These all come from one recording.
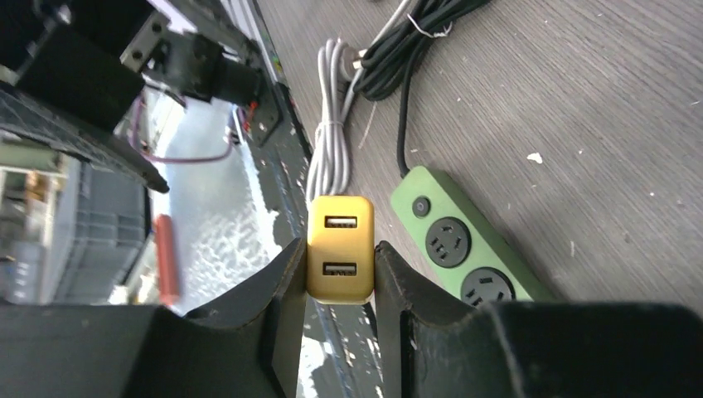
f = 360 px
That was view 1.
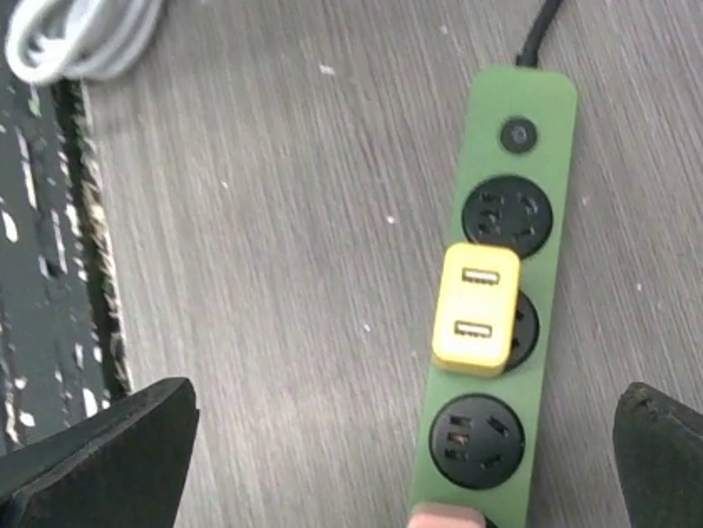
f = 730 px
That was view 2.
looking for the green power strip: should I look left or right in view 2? right
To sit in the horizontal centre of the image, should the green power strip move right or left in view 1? left
